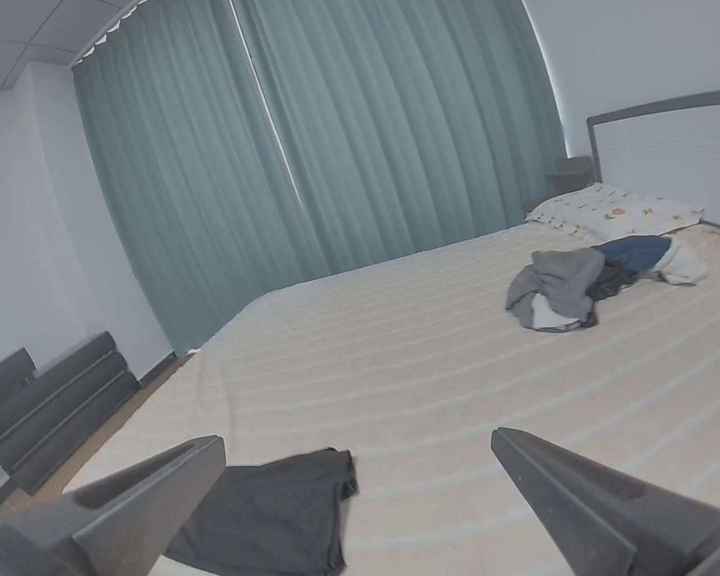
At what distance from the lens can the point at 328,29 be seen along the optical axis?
1.39m

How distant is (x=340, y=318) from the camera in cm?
100.0

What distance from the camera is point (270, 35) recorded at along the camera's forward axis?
56.09 inches

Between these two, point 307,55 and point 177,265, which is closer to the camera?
point 307,55

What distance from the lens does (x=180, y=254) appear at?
2032 millimetres

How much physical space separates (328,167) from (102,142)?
1984 mm

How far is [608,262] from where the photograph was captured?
578 millimetres

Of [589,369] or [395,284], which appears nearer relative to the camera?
[589,369]

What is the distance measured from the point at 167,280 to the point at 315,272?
128.6 centimetres

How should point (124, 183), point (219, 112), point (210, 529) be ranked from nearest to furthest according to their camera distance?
1. point (210, 529)
2. point (219, 112)
3. point (124, 183)

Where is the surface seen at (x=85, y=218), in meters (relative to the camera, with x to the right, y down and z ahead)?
(-2.137, -0.556, 1.720)

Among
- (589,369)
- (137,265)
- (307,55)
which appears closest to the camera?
(589,369)

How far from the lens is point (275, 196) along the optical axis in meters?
1.80

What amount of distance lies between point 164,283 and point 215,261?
23.19 inches

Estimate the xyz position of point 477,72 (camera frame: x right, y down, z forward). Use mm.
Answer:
(684, -1240, 1407)

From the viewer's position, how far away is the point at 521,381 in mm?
469

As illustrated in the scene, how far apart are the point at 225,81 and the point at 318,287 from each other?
148.4cm

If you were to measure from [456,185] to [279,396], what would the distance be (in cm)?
153.0

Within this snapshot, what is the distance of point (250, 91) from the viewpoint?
1.57 meters

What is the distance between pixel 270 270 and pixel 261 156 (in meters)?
0.77

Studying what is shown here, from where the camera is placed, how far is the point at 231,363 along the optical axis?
2.982ft

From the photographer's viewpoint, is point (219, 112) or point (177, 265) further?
point (177, 265)

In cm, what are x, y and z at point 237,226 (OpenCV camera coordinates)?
(-83.7, -42.7, 190.2)
